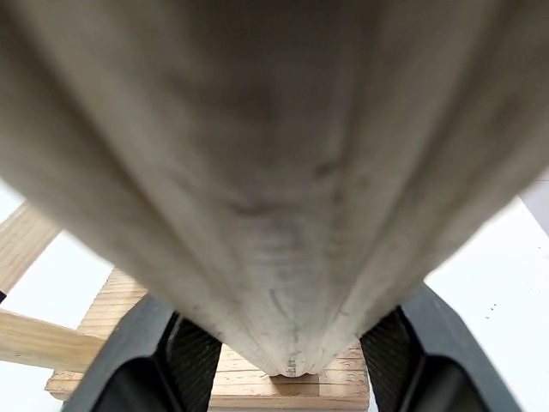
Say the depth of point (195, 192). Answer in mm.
Roughly 39 millimeters from the viewpoint.
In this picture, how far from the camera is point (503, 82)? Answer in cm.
Around 3.2 centimeters.
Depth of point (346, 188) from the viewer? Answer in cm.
3.9 centimeters, roughly.
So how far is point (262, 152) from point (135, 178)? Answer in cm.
Around 1.9 centimeters, point to point.
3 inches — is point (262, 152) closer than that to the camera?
yep
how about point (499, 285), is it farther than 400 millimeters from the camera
nope
